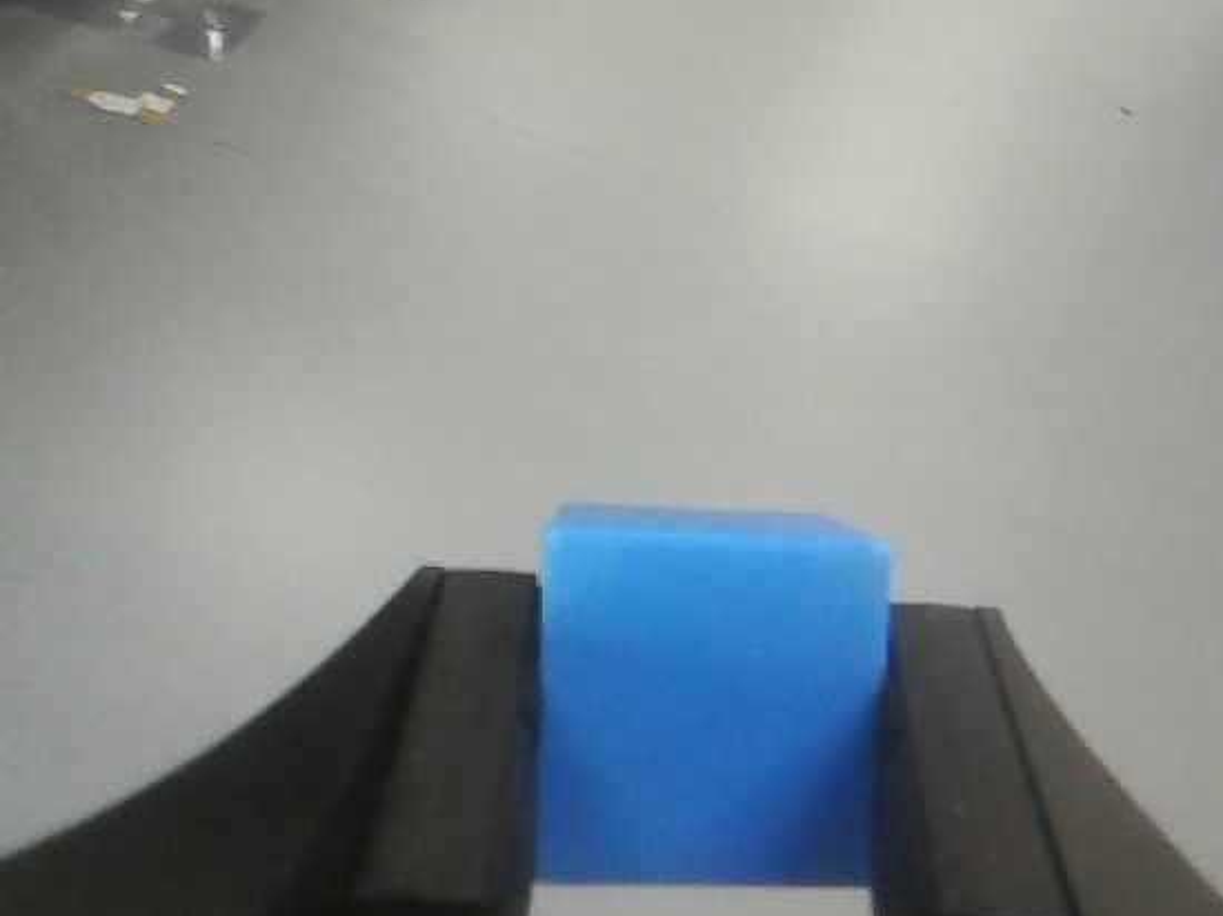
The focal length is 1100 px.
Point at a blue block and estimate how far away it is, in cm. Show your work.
Position in the image: (719, 641)
Endpoints: (546, 693), (879, 698)
Size in the image = √((879 - 546)² + (698 - 693)²) = 333 px
Real size ≈ 3.5 cm
Distance from the camera = focal length × real size / size in the image = 1100 × 3.5 / 333 = 11.6 cm
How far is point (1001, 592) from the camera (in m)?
1.417
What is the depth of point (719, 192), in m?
1.808
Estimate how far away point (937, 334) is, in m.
1.687
